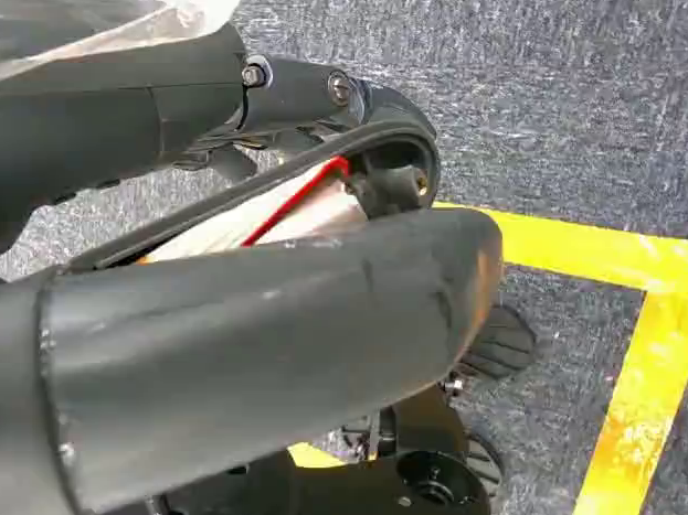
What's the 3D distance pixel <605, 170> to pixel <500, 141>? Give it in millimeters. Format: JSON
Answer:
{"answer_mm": 113}
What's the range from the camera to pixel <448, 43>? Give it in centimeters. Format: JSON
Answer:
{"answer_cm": 58.7}
